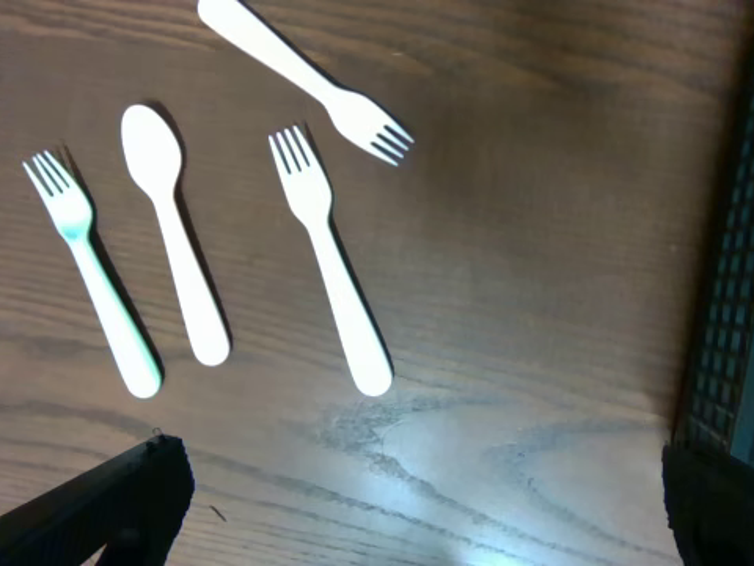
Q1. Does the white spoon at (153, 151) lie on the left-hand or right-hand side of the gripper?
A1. Left.

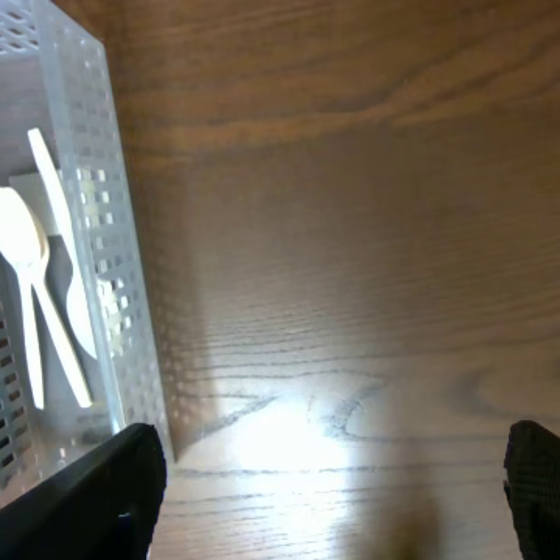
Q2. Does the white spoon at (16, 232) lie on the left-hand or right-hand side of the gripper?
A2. Left.

